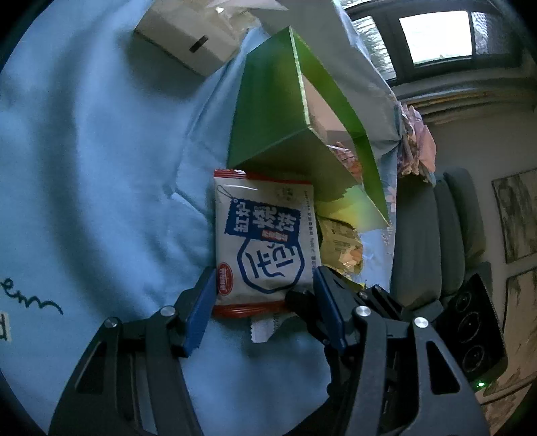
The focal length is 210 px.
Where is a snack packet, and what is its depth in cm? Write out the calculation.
Pixel: (267, 244)
Edges: (216, 243), (318, 244)
Size in pixels = sqrt((318 - 216)**2 + (244 - 243)**2) = 102 px
Physical size ~ 7.0 cm
Depth = focal length * physical size / size in pixels = 210 * 7.0 / 102 = 14.4 cm
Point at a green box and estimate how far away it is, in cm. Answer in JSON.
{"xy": [278, 140], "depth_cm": 13.7}
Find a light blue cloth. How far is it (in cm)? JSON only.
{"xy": [114, 140], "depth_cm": 8.6}
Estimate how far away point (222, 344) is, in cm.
11.9
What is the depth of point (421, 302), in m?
0.766
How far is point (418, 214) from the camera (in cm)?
85.0
